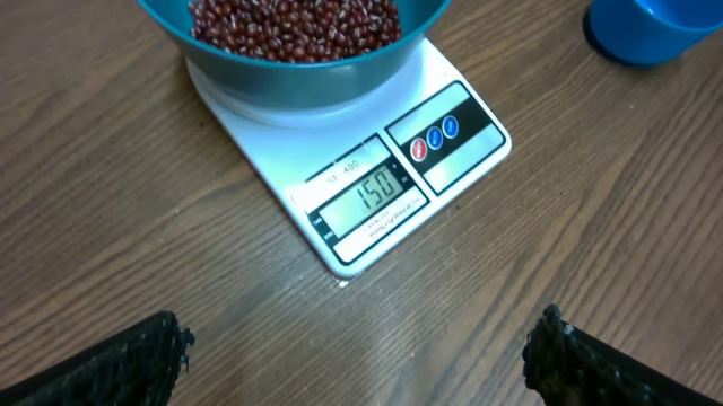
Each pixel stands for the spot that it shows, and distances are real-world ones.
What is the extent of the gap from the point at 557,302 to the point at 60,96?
1.161ft

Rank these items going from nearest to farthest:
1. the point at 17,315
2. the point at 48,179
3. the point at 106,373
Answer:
the point at 106,373, the point at 17,315, the point at 48,179

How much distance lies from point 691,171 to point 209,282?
0.351m

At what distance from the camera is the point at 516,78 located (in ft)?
0.938

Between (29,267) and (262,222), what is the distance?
0.433ft

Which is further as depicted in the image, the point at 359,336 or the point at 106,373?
the point at 359,336

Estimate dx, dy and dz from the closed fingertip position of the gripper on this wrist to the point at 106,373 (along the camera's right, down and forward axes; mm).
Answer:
(-48, -1, -26)

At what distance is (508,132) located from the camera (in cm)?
26.9

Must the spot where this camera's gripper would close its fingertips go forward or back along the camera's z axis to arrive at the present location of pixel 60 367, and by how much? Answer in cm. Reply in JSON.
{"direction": "back", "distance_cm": 3.1}

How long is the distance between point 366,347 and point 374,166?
0.355 ft

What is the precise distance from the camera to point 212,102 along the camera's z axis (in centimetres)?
22.7

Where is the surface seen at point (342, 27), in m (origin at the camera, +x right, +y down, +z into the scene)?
(-0.012, -0.103, 0.213)

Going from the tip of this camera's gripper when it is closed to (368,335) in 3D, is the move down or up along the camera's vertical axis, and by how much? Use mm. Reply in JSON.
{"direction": "down", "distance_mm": 44}

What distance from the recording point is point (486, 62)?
11.33 inches

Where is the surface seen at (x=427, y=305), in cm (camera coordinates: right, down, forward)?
(3.9, 6.2, 22.4)

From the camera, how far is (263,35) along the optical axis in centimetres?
20.1

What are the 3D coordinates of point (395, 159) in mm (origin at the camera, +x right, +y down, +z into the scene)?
(20, -28, 232)

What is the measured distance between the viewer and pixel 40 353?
19.5 centimetres

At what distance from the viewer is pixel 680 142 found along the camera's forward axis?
282mm

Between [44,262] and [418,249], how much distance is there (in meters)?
0.220

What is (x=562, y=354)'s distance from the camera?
85 millimetres

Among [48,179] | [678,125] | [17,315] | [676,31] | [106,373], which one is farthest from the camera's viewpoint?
[678,125]

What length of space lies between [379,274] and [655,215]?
0.205 meters

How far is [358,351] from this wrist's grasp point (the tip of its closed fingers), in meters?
0.127

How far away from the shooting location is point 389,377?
8.21 inches

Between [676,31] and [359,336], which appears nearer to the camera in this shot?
[359,336]

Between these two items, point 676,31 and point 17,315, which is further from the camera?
point 676,31
